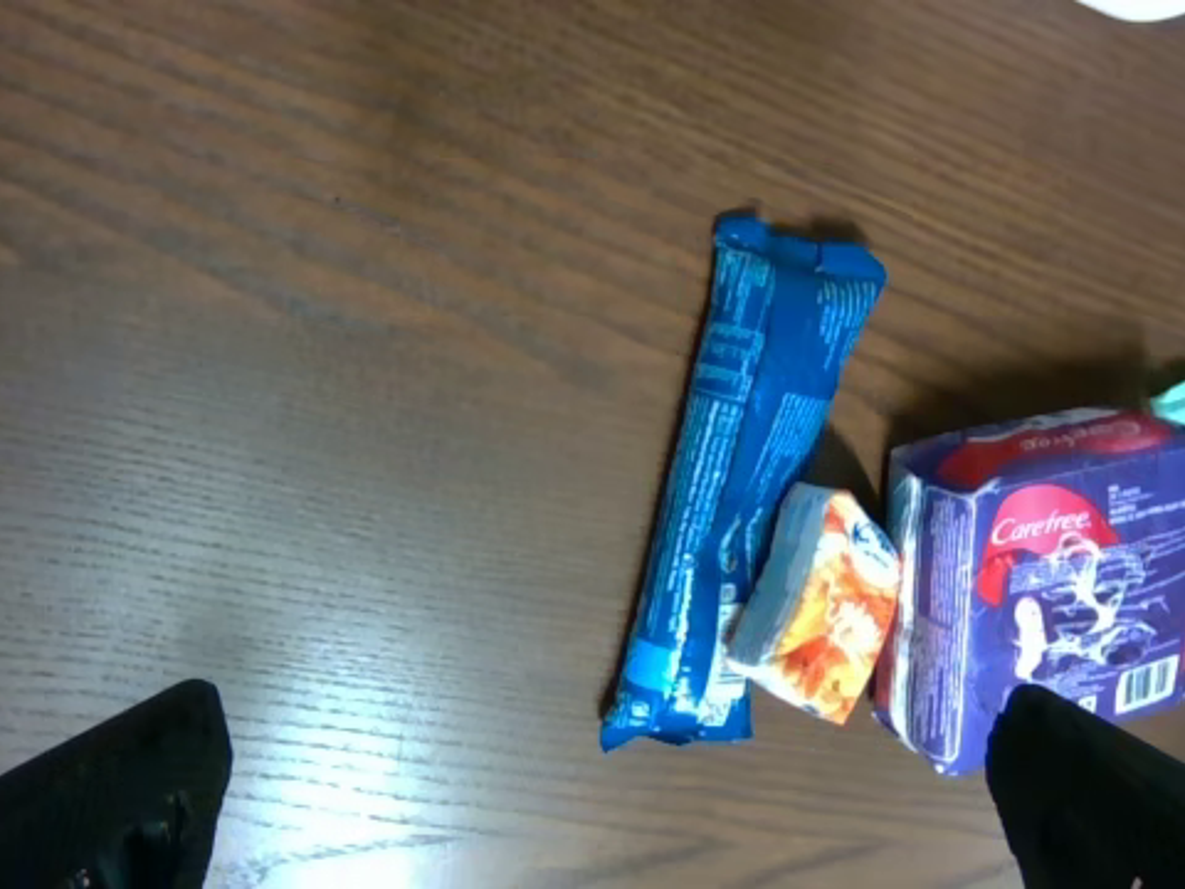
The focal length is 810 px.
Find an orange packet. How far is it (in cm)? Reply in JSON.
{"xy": [808, 638], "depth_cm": 27.3}
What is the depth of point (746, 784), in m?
0.342
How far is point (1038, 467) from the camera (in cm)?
27.9
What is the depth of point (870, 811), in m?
0.365
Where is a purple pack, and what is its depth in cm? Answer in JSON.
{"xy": [1045, 505], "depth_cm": 27.8}
